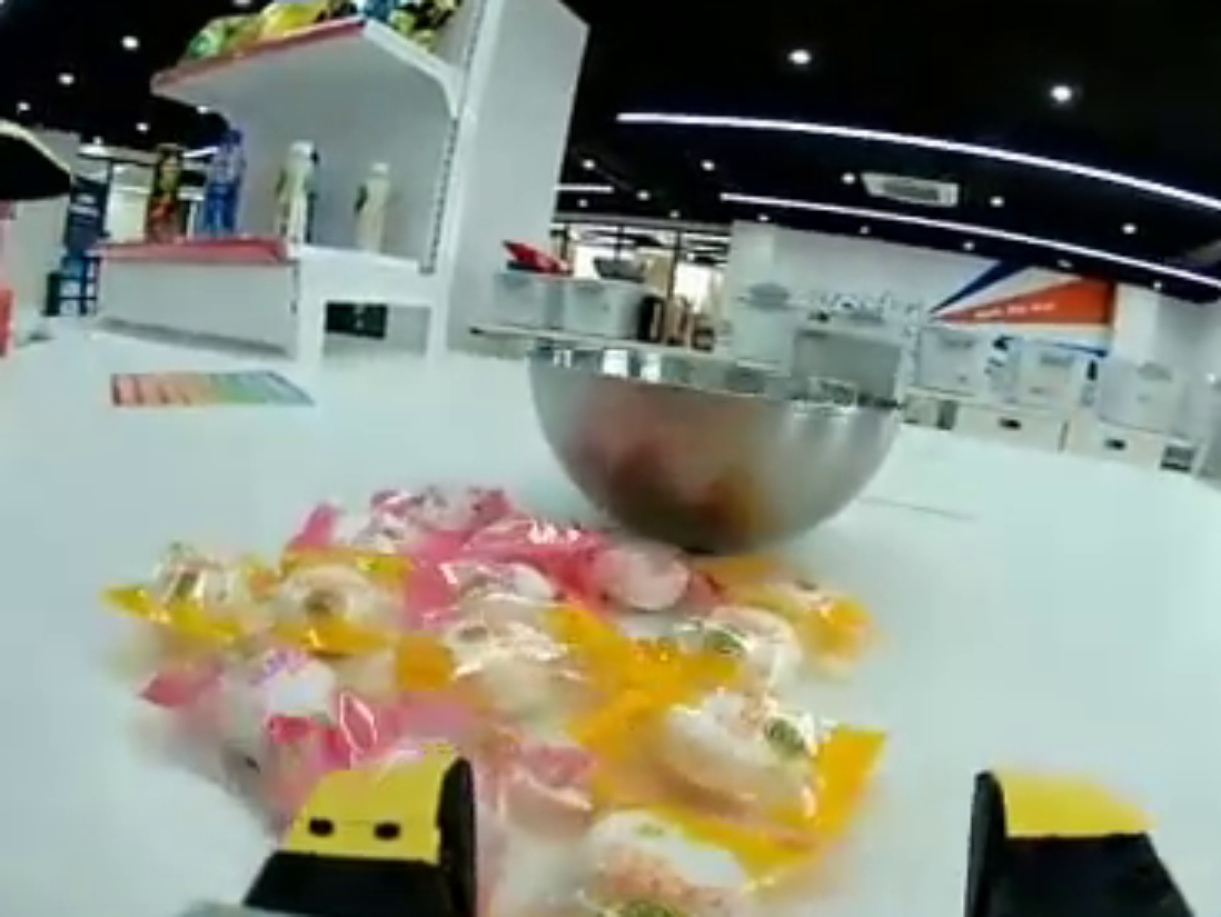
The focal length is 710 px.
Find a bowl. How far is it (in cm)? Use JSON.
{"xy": [708, 455], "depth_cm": 29.0}
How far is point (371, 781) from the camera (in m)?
0.084
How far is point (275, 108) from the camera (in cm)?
113.1
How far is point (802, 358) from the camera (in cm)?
243.5
